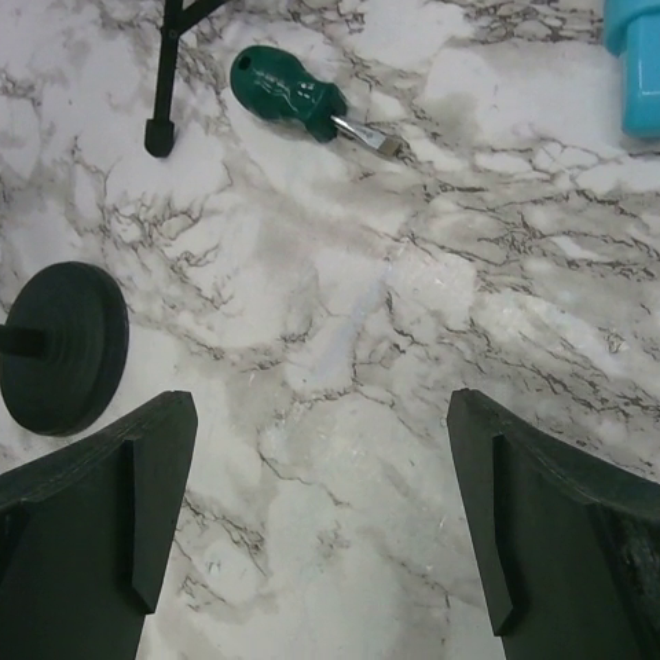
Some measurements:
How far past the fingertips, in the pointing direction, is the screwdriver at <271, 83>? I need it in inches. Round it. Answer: ~7 inches.
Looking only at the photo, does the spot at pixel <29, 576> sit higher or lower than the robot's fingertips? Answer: Lower.
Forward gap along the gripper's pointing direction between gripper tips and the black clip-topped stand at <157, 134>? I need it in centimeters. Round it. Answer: ~21 centimeters.
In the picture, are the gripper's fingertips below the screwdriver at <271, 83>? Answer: Yes.
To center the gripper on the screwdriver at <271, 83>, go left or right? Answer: Left.
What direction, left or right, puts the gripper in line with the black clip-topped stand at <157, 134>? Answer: Left.
